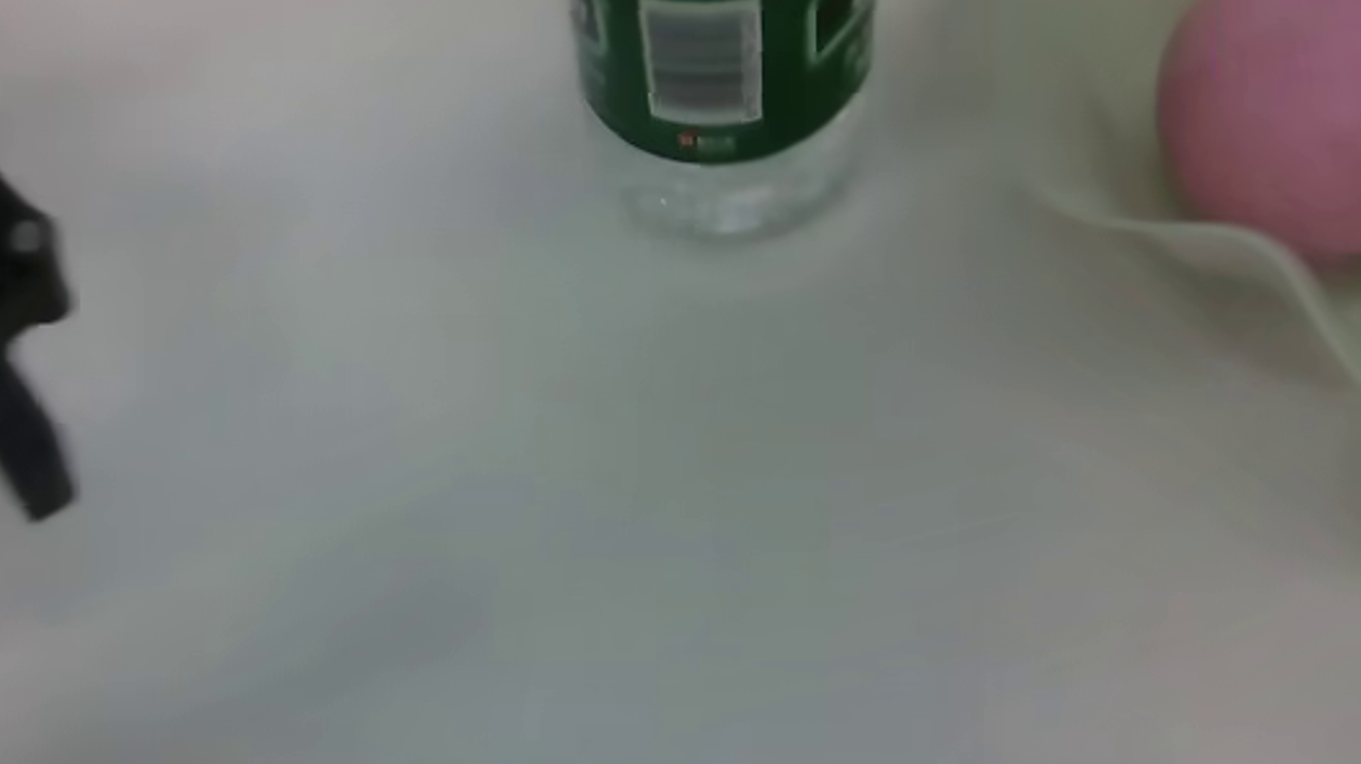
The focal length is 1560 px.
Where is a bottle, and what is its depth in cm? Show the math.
Location: (721, 37)
Edges: (584, 82), (863, 82)
Apparent span = 863 - 584 = 279 px
Real span: about 5.3 cm
Distance = focal length * real span / apparent span = 1560 * 5.3 / 279 = 29.6 cm
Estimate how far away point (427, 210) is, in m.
0.346
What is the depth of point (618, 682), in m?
0.293
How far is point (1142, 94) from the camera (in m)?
0.323
